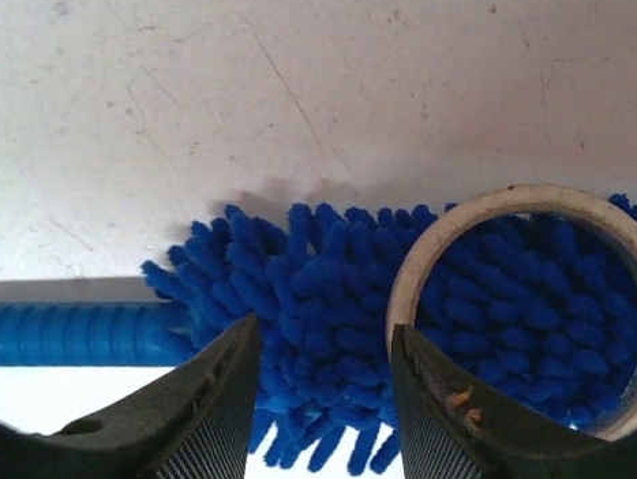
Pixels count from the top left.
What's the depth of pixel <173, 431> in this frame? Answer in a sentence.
The depth of pixel <173, 431> is 7.4 centimetres.
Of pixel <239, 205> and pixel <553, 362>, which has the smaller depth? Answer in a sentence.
Between pixel <239, 205> and pixel <553, 362>, the lens is nearest to pixel <553, 362>.
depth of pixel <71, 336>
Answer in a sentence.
In camera coordinates, pixel <71, 336> has a depth of 19.5 centimetres.
